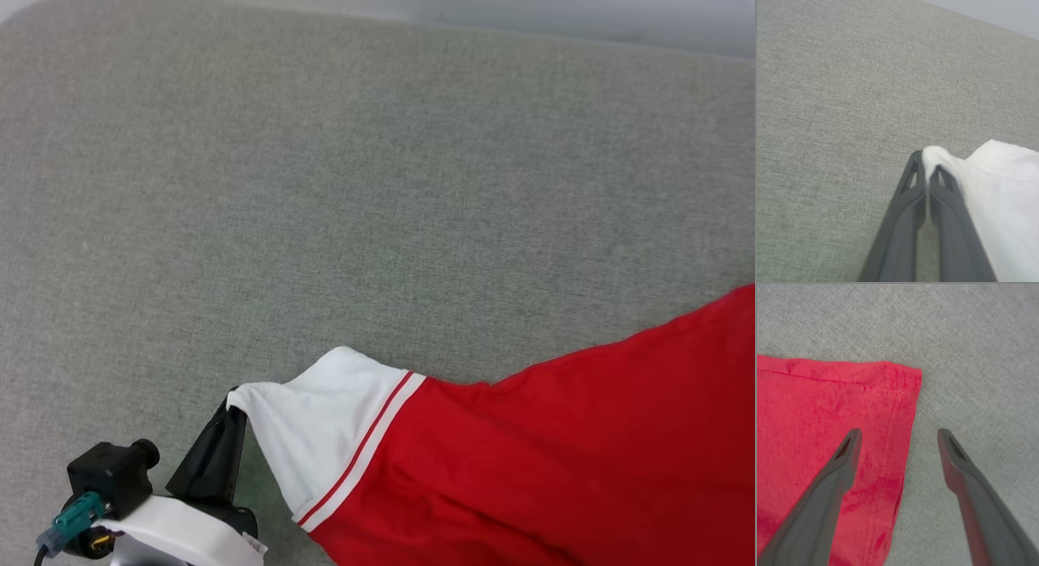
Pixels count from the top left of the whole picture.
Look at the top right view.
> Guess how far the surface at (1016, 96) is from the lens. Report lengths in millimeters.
approximately 229 millimeters
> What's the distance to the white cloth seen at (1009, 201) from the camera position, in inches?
approximately 5.8 inches
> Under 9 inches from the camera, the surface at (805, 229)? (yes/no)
yes
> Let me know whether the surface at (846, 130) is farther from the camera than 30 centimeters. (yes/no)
no
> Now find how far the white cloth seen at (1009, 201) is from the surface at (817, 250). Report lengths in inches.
approximately 4.7 inches
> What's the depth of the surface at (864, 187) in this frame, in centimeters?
approximately 15.1 centimeters
